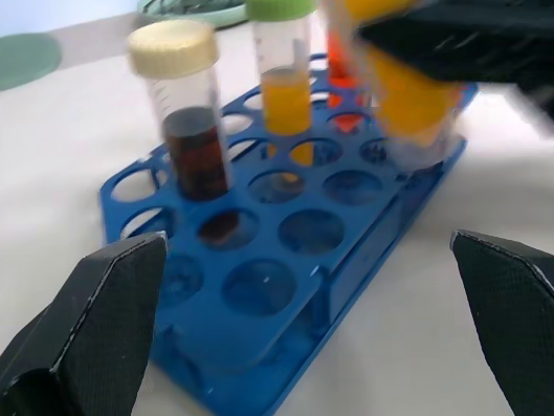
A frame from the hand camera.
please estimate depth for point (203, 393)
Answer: 16.5 centimeters
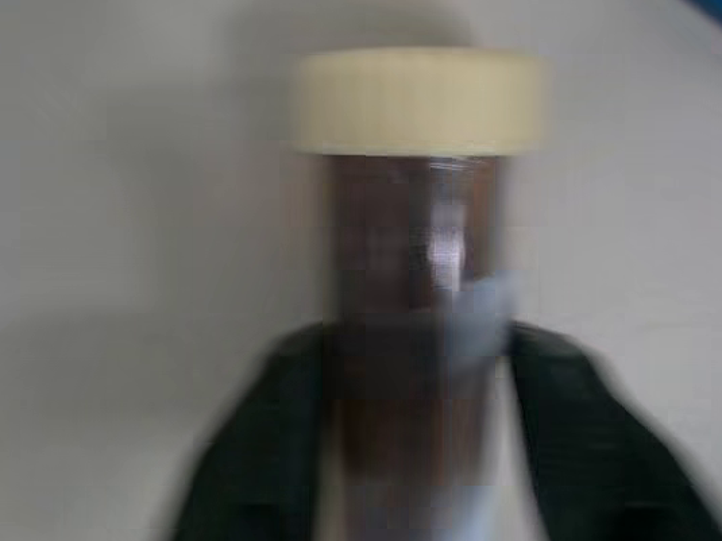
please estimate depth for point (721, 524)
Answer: 6.1 centimeters
